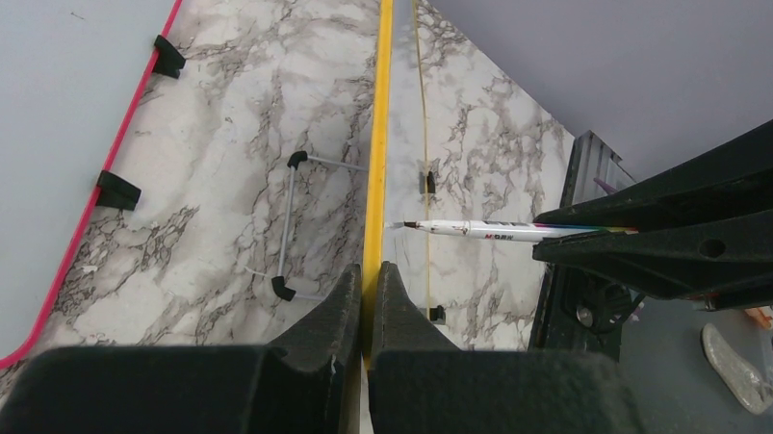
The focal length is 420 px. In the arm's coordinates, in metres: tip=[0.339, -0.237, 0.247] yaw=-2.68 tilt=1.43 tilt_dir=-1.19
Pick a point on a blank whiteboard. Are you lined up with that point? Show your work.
Blank whiteboard: pixel (66, 33)
Going straight down, the gripper lands at: (242, 379)
Offset right in the picture: about -0.170 m
Offset up in the picture: about 0.199 m
Picture right, in the arm's axes = (cos(yaw), sin(yaw)) = (cos(-2.68), sin(-2.68)) = (-0.895, -0.445)
Picture up, in the arm's axes = (-sin(yaw), cos(yaw)) = (0.445, -0.895)
Move = offset right * picture right + offset up * picture up = -0.170 * (-0.895, -0.445) + 0.199 * (0.445, -0.895) = (0.241, -0.102) m
New position = tip + move = (0.339, -0.237) + (0.241, -0.102) = (0.580, -0.339) m
Distance to move = sqrt(0.241^2 + (-0.102)^2) = 0.262 m
Lined up (within 0.02 m)? 0.262 >= 0.02, so no
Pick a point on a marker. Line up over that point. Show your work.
Marker: pixel (472, 229)
Going straight down, the gripper lands at: (242, 379)
Offset right in the picture: about 0.073 m
Offset up in the picture: about 0.051 m
Picture right, in the arm's axes = (cos(yaw), sin(yaw)) = (cos(-2.68), sin(-2.68)) = (-0.895, -0.445)
Picture up, in the arm's axes = (-sin(yaw), cos(yaw)) = (0.445, -0.895)
Move = offset right * picture right + offset up * picture up = 0.073 * (-0.895, -0.445) + 0.051 * (0.445, -0.895) = (-0.043, -0.078) m
New position = tip + move = (0.339, -0.237) + (-0.043, -0.078) = (0.296, -0.315) m
Distance to move = sqrt((-0.043)^2 + (-0.078)^2) = 0.089 m
Lined up before the move (within 0.02 m)? 0.089 >= 0.02, so no
